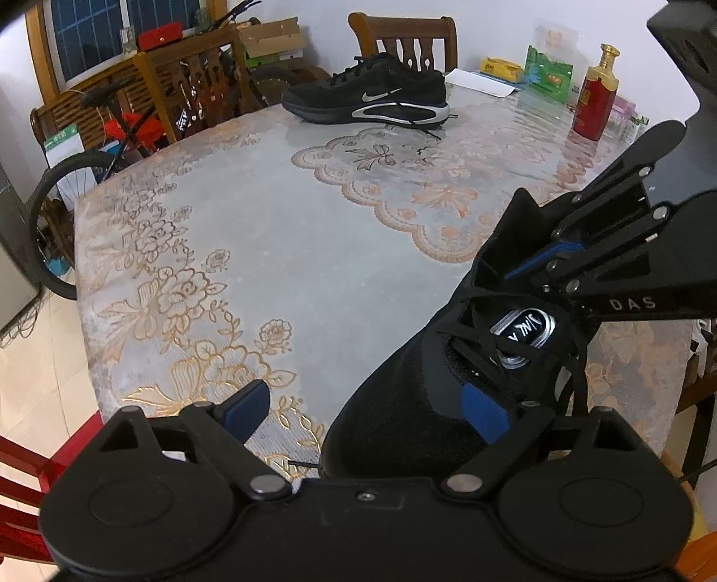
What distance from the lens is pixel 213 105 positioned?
1180 mm

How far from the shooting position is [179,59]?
72.9 cm

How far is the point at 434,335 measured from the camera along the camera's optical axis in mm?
181

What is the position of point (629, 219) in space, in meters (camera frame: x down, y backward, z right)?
(-0.044, -0.126, 0.132)

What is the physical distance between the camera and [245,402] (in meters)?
0.116

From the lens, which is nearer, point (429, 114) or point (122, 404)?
point (122, 404)

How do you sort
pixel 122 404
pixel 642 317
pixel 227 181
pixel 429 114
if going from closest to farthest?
1. pixel 642 317
2. pixel 122 404
3. pixel 227 181
4. pixel 429 114

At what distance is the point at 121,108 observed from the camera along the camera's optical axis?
1284mm

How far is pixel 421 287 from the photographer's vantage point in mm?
293

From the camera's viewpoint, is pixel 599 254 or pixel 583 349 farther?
pixel 583 349

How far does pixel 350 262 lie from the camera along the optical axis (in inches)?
12.17

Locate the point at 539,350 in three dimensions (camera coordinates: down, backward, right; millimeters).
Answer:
(22, -156, 89)

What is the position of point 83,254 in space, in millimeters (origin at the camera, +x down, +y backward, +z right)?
(-70, -320, -377)

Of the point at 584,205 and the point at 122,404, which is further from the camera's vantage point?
the point at 122,404

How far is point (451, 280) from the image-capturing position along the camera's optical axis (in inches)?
11.76

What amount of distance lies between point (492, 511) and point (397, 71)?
566mm

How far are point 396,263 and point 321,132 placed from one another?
1.070 ft

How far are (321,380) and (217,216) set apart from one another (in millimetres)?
243

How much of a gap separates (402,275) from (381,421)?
16.9 centimetres

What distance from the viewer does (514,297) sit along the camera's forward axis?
0.176m

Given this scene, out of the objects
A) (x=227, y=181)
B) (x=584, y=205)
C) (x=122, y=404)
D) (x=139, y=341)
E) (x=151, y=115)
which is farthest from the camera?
(x=151, y=115)

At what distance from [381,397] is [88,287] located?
35.6cm

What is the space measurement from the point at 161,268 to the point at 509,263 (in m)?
0.323
